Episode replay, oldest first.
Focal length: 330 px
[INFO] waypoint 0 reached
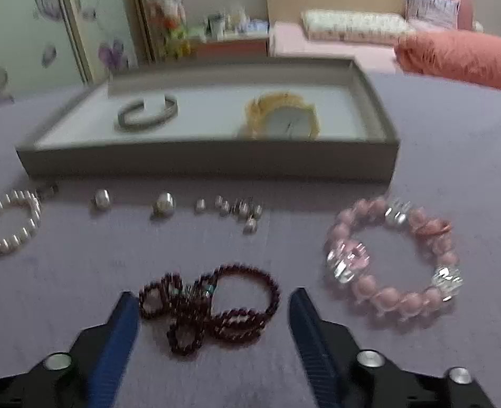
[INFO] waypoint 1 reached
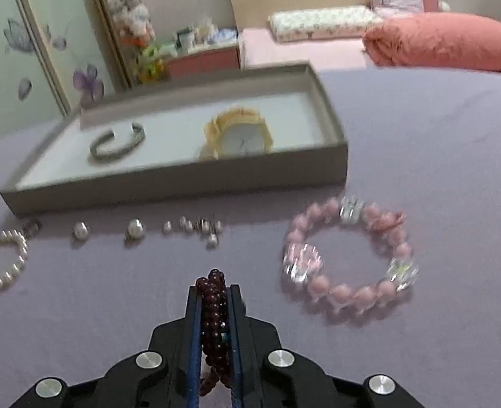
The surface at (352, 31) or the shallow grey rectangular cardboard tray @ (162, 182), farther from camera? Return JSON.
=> {"value": "surface at (352, 31)"}
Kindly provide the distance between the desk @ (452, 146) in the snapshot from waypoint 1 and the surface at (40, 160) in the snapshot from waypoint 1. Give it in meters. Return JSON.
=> {"value_m": 0.445}
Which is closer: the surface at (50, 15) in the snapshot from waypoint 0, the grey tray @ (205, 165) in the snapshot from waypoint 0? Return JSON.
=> {"value": "grey tray @ (205, 165) in the snapshot from waypoint 0"}
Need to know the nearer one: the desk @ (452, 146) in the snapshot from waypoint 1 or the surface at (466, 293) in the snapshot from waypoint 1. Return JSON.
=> {"value": "surface at (466, 293) in the snapshot from waypoint 1"}
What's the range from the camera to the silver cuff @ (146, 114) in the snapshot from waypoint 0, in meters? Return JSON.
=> {"value_m": 0.335}
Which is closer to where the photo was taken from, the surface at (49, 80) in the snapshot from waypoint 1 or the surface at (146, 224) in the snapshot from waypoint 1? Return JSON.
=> {"value": "surface at (146, 224) in the snapshot from waypoint 1"}
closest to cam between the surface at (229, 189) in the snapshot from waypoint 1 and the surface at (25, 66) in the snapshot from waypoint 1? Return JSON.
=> {"value": "surface at (229, 189) in the snapshot from waypoint 1"}
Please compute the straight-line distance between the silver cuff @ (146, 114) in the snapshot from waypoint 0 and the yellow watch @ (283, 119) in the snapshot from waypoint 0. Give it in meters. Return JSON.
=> {"value_m": 0.174}
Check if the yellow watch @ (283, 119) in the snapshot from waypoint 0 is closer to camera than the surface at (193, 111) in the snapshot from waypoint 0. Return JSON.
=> {"value": true}
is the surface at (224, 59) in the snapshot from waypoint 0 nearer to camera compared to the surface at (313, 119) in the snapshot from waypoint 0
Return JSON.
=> {"value": false}
